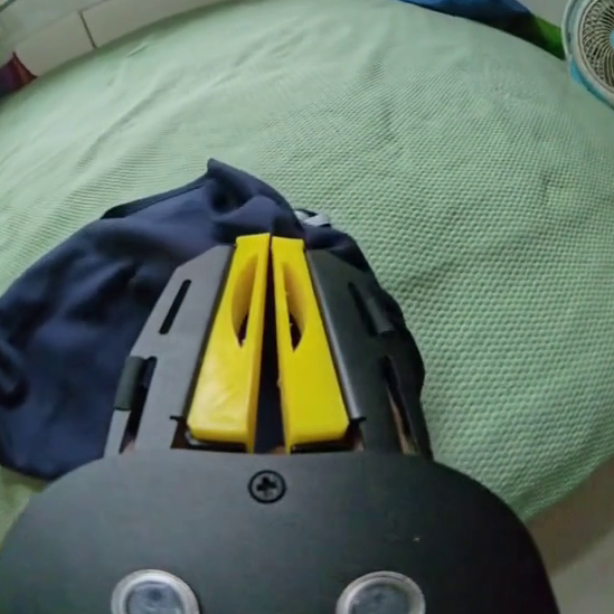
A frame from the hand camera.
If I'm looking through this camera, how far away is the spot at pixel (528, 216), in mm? 265 mm
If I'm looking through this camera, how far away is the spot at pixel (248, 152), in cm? 33.9 cm
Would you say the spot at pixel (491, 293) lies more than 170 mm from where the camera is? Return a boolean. true
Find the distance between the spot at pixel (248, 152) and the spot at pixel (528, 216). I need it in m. 0.321 m
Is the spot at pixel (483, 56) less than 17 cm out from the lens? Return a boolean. false
